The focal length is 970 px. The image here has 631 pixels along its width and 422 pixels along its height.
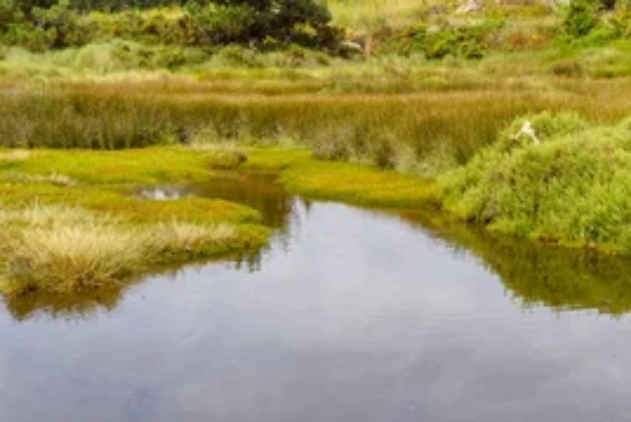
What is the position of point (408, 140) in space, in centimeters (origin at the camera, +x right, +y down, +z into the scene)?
(228, -175, 2377)

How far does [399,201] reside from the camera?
63.9 ft

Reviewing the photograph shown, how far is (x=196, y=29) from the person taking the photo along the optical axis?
52039 mm

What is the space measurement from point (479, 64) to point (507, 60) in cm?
225

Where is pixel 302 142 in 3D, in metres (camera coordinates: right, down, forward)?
(-0.36, -1.94, 27.34)

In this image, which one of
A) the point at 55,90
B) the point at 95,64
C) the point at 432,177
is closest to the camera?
the point at 432,177

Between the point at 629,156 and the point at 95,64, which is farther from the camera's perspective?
the point at 95,64

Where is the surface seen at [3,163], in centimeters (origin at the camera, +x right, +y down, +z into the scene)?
(-759, -117, 2372)

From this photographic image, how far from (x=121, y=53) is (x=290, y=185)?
101 ft

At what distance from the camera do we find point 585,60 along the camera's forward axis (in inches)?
1691

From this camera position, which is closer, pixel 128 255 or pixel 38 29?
pixel 128 255

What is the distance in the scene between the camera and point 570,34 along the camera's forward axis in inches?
2098

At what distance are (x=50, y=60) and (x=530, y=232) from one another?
38443 mm

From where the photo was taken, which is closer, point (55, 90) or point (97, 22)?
point (55, 90)

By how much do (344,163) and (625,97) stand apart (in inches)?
304

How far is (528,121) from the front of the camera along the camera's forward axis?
19334mm

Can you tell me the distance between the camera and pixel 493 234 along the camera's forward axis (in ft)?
54.5

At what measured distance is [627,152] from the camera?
16.3 m

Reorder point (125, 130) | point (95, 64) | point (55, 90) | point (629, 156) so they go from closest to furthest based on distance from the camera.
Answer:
point (629, 156) < point (125, 130) < point (55, 90) < point (95, 64)

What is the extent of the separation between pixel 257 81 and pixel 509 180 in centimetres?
2348

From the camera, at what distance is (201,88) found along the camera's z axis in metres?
37.3

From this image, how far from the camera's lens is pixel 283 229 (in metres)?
17.4

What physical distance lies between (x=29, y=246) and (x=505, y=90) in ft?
67.2
